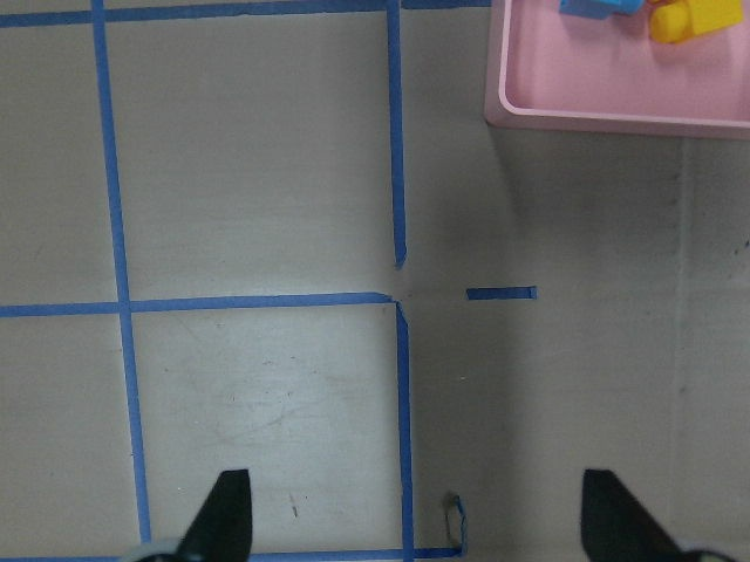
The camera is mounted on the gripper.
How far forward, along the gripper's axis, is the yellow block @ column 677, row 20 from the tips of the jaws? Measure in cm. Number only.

27.7

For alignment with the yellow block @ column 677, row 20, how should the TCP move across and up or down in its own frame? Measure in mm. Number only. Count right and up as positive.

[+211, +226]

